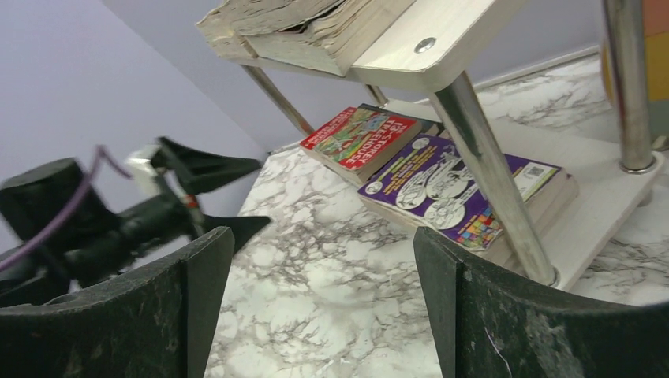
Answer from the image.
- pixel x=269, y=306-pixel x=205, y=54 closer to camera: Pixel x=269, y=306
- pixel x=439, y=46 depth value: 6.8 inches
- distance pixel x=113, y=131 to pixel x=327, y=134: 20.5 inches
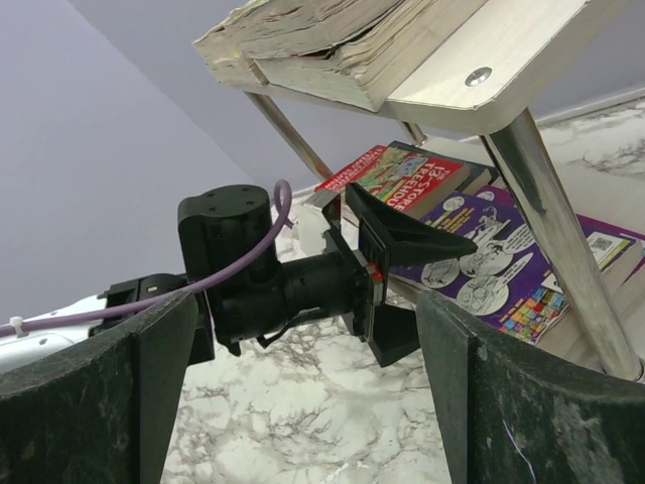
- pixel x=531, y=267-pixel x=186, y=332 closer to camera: Pixel x=186, y=332
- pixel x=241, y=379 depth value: 28.8 inches
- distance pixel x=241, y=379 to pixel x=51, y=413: 27.6 inches
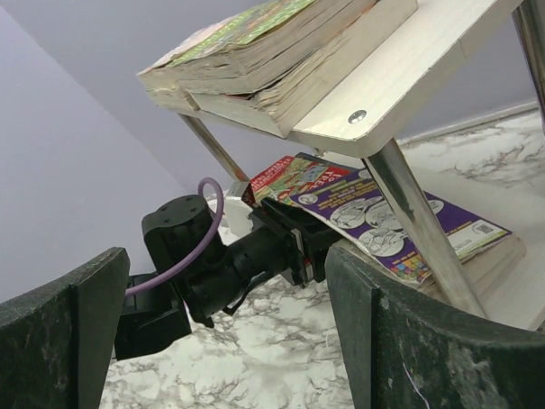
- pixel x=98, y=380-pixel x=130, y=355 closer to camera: Pixel x=98, y=380
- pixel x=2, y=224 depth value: 29.7 inches
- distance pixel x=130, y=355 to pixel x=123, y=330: 1.2 inches
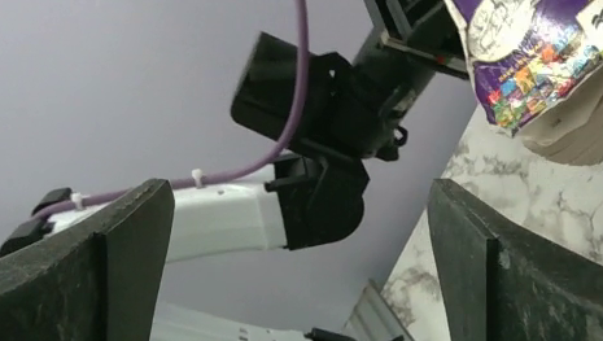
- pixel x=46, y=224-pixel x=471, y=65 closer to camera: Pixel x=471, y=65
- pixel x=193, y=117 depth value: 29.4 inches
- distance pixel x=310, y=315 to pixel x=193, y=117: 13.0 inches
